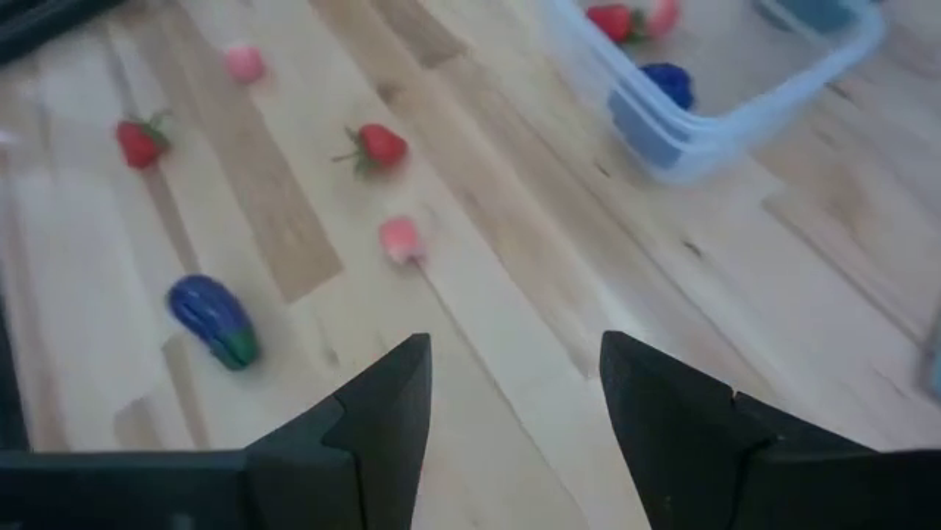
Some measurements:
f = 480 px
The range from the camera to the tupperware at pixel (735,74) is 0.337 meters.
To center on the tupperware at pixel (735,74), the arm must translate right.
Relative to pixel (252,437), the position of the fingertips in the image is higher.
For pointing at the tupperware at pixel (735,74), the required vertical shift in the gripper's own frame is up.
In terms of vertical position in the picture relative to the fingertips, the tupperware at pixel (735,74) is further up.
